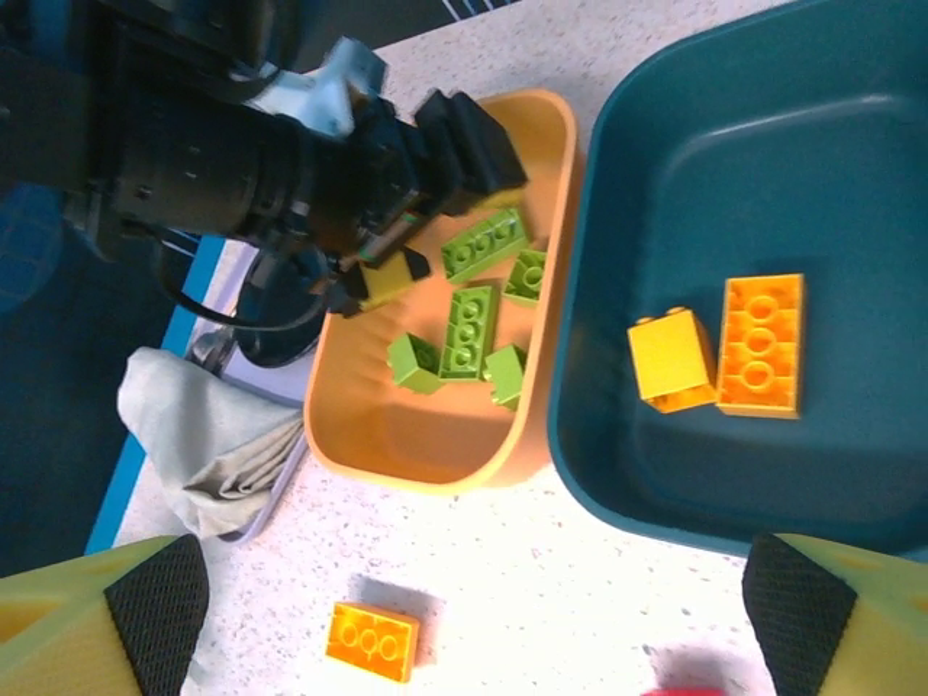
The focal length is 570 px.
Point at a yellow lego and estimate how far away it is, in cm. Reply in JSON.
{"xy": [672, 358], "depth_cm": 27.0}
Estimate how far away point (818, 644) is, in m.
0.075
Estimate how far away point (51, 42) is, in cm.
18.0
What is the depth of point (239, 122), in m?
0.220
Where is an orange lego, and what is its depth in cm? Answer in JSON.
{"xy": [760, 345], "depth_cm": 25.9}
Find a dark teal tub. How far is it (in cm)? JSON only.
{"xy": [696, 479], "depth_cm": 27.5}
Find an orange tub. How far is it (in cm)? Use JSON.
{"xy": [421, 442], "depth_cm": 37.9}
